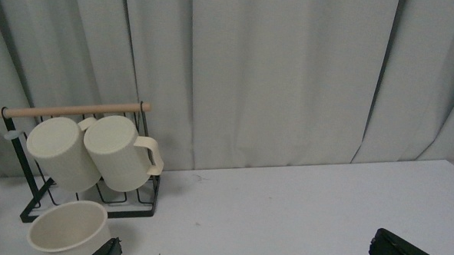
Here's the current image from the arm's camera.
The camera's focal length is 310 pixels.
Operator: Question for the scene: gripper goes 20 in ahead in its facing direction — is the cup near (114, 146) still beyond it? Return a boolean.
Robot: False
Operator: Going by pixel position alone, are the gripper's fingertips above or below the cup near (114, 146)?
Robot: Below
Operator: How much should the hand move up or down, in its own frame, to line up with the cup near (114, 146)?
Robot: Down 11.2 cm
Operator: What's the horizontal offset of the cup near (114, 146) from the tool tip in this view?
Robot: Left 13.9 cm
